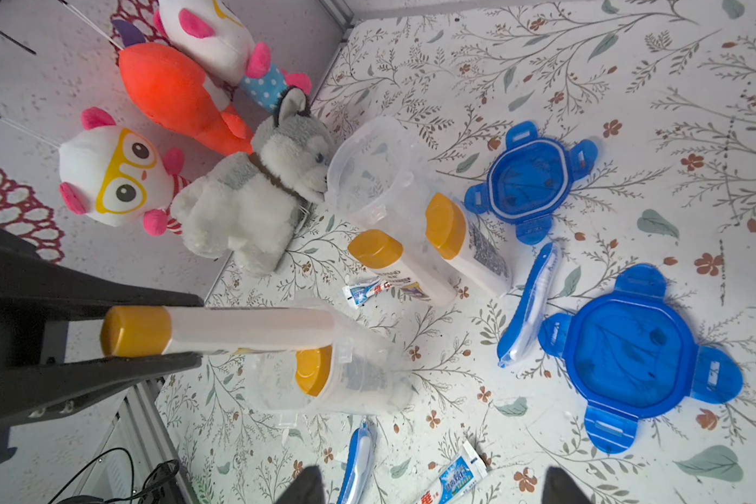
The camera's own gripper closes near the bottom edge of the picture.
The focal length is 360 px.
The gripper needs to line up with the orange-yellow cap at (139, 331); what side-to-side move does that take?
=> 0.140 m to the left.
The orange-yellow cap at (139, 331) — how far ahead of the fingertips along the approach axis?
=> Around 0.080 m.
